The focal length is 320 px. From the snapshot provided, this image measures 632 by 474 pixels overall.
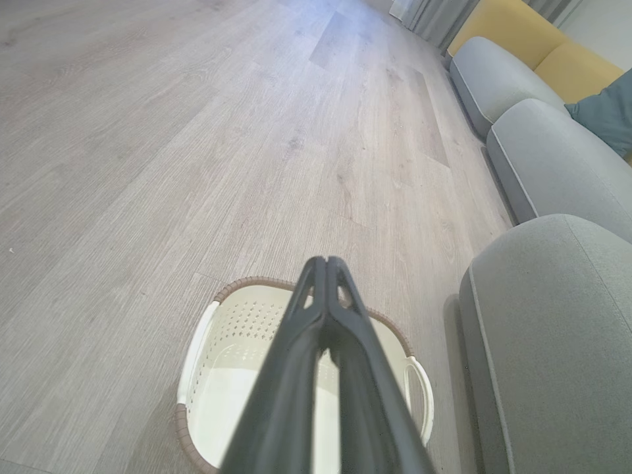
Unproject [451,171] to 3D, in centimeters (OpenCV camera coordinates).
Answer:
(57.1, -27.7, 132.0)

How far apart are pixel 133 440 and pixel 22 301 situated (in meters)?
0.242

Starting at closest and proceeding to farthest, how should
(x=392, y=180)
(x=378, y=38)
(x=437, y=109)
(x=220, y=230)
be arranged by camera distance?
1. (x=220, y=230)
2. (x=392, y=180)
3. (x=437, y=109)
4. (x=378, y=38)

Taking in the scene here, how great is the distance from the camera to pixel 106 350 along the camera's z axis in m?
0.450

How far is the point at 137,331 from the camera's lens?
481 mm

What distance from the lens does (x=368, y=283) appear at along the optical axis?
2.390 ft

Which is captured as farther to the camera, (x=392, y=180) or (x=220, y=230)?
(x=392, y=180)

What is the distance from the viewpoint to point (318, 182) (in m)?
0.882

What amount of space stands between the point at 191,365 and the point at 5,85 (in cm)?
73.8

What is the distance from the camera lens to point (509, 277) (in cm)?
59.5

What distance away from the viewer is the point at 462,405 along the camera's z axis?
0.625 metres

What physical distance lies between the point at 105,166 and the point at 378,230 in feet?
2.072

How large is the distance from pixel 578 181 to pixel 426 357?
88.3 cm

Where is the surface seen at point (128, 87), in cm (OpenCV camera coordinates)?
(-46.4, -37.0, 79.7)

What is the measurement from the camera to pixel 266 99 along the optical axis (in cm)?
104.1

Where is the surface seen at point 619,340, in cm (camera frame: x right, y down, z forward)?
(40.3, 13.8, 39.5)

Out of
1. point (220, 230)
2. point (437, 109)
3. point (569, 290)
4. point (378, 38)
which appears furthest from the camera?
point (378, 38)

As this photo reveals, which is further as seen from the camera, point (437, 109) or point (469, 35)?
point (469, 35)

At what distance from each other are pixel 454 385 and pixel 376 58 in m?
1.860

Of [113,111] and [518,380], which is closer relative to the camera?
[518,380]

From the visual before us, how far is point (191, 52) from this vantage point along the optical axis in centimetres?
102.1

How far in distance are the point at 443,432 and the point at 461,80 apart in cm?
225.2

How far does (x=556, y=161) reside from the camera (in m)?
1.152
